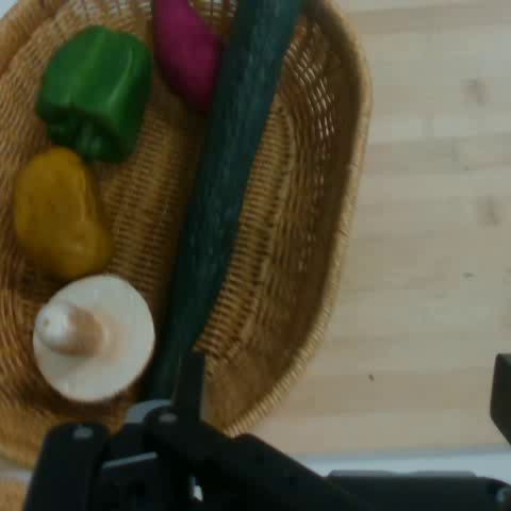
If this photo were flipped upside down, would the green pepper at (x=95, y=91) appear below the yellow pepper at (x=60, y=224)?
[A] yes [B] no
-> A
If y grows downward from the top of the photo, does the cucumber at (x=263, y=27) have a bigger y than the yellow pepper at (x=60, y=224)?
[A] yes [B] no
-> B
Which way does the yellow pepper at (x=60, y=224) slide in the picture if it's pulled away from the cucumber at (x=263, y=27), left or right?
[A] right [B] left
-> B
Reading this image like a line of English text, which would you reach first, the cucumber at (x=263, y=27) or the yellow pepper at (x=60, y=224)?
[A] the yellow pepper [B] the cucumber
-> A
